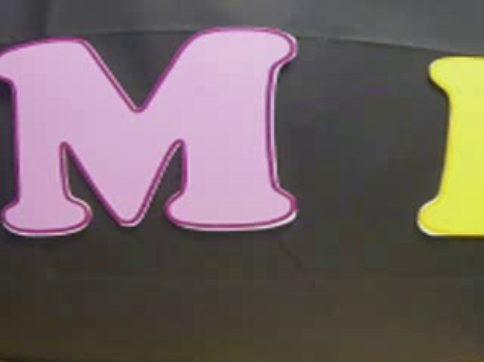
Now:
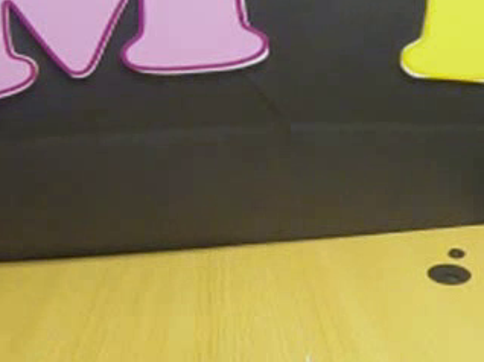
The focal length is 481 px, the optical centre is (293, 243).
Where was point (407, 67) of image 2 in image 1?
[423, 226]
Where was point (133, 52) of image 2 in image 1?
[175, 207]
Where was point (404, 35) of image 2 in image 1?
[422, 192]
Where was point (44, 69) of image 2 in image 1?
[97, 214]
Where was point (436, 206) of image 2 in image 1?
[447, 345]
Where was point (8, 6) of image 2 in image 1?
[65, 149]
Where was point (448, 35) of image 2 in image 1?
[464, 191]
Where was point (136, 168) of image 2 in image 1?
[173, 302]
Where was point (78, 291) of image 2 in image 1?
out of view
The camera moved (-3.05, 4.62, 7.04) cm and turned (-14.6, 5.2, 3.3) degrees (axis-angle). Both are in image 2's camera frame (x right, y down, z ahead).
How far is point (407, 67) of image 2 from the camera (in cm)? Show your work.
Same point in image 1: (423, 226)
Lens distortion: too large to triangulate
Estimated depth ≈ 58.0 cm
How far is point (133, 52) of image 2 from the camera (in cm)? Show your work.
Same point in image 1: (175, 207)
Lens distortion: too large to triangulate
Estimated depth ≈ 49.1 cm
